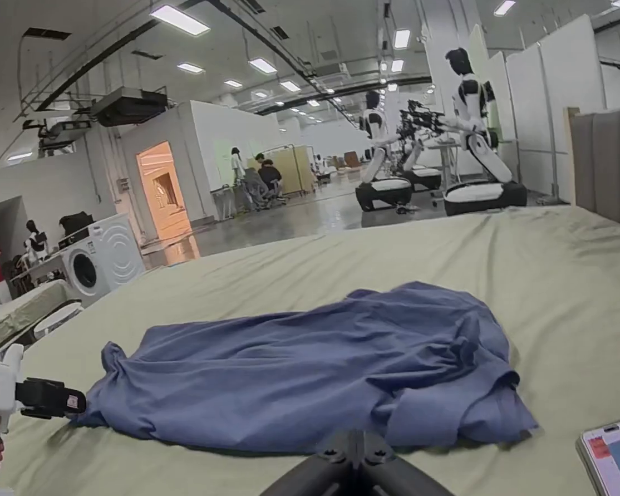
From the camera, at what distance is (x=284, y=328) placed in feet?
1.665

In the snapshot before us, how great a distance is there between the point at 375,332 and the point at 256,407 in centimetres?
18.8

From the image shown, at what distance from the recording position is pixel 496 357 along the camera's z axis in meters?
0.279

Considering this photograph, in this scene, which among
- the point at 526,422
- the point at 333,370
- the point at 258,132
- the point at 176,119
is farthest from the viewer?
the point at 258,132

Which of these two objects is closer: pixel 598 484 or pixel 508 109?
pixel 598 484

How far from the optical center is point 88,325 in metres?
0.883

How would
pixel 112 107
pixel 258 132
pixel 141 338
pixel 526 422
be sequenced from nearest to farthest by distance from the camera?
pixel 526 422 → pixel 141 338 → pixel 112 107 → pixel 258 132

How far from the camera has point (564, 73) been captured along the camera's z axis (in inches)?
80.16

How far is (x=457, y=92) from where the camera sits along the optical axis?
7.409 ft

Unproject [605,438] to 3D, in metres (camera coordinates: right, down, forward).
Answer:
(0.252, 0.153, 0.152)

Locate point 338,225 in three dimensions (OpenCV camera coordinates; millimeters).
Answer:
(351, -288, 3943)

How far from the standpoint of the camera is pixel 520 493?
0.151 meters

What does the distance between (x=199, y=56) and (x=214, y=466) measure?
907.1cm

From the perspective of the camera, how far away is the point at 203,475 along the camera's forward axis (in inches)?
9.91

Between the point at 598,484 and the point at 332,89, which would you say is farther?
the point at 332,89

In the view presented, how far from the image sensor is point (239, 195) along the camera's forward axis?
25.205 ft

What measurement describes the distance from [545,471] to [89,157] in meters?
9.273

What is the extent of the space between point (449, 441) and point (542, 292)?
0.345 m

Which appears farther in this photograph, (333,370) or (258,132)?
(258,132)

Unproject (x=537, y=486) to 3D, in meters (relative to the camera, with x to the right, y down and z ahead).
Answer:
(0.173, 0.178, 0.150)

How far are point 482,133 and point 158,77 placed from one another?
7880mm

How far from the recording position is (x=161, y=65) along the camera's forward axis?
23.051 feet

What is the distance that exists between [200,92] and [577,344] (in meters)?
9.186
